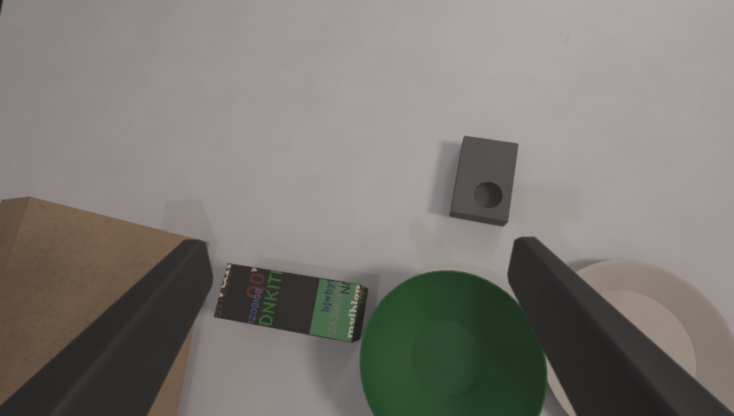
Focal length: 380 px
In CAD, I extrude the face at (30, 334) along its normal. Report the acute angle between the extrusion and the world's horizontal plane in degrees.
17 degrees.

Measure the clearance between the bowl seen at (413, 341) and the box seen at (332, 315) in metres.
0.007 metres.

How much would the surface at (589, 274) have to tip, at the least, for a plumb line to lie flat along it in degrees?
64 degrees.

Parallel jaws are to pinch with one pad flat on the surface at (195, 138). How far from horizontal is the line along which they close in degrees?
90 degrees.

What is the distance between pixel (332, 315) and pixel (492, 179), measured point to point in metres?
0.181 metres.

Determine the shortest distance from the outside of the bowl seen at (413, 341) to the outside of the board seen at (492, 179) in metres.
0.059 metres.

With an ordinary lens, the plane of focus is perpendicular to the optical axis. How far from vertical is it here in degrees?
72 degrees.

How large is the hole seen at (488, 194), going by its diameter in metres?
0.025 metres.

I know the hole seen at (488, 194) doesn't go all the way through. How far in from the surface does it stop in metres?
0.010 metres.

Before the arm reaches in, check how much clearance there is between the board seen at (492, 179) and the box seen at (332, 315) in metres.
0.099 metres.

